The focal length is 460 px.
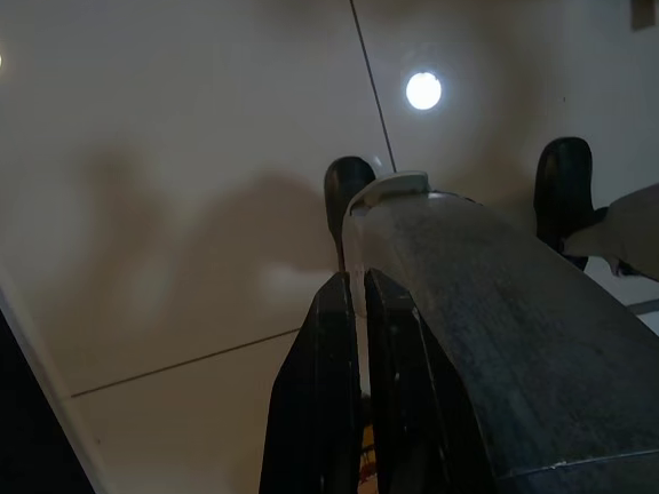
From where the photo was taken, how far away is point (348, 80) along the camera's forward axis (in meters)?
0.57

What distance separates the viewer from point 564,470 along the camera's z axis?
77mm

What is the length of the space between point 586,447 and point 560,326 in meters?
0.03

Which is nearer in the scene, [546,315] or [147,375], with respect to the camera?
[546,315]

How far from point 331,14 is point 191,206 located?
29.2 cm

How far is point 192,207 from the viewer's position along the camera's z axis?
577 millimetres

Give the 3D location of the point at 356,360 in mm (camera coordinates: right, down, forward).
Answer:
(5, 20, 80)

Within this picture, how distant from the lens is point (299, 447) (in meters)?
0.07

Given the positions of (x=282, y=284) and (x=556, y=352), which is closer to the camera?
(x=556, y=352)

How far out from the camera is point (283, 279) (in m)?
0.61

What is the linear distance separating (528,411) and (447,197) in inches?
5.27

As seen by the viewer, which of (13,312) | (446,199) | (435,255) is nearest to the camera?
(435,255)

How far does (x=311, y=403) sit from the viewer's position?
72 millimetres

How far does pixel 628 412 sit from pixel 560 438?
0.02 metres

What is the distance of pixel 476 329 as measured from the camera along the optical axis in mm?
105

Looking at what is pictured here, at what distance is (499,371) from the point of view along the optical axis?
9.5cm

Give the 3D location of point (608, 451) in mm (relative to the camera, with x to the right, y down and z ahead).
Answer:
(49, 36, 80)

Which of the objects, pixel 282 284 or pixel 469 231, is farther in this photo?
pixel 282 284

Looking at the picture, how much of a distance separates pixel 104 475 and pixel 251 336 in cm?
28.8

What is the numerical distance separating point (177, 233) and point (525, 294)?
1.709 ft

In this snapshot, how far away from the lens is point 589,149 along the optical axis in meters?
0.59

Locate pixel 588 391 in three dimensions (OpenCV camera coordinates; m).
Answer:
(0.052, 0.029, 0.091)

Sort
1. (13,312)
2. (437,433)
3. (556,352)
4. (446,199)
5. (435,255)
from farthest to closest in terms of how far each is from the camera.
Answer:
(13,312) > (446,199) > (435,255) > (556,352) > (437,433)
